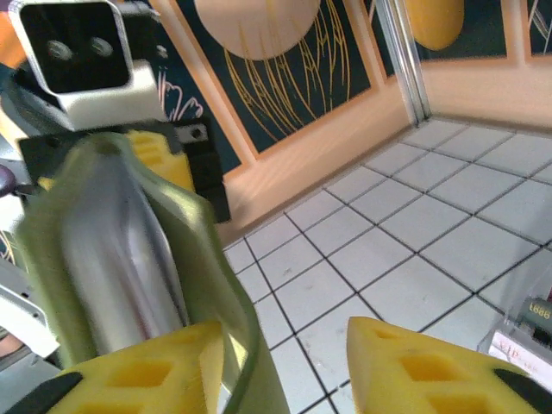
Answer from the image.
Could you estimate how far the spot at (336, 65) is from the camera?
75 centimetres
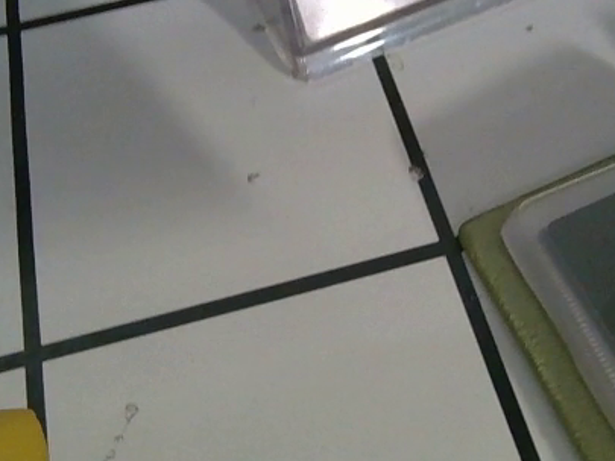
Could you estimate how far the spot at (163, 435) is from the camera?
13 centimetres
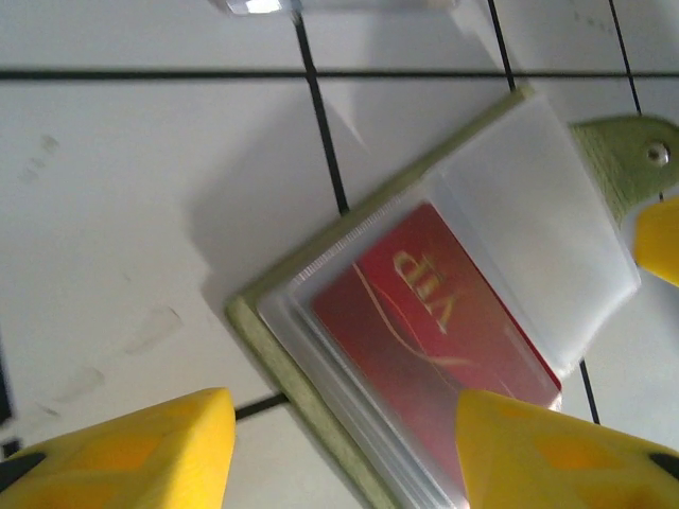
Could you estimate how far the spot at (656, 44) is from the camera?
25 centimetres
